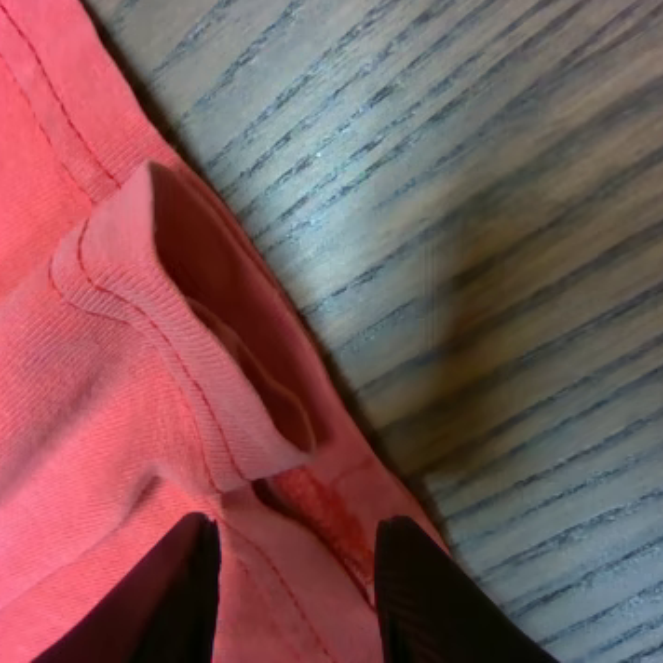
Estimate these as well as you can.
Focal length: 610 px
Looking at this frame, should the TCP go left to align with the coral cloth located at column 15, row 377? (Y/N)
Y
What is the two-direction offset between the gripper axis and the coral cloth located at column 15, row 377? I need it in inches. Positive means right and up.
(-1.8, 0.9)
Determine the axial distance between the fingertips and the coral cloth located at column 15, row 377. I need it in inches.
0.6
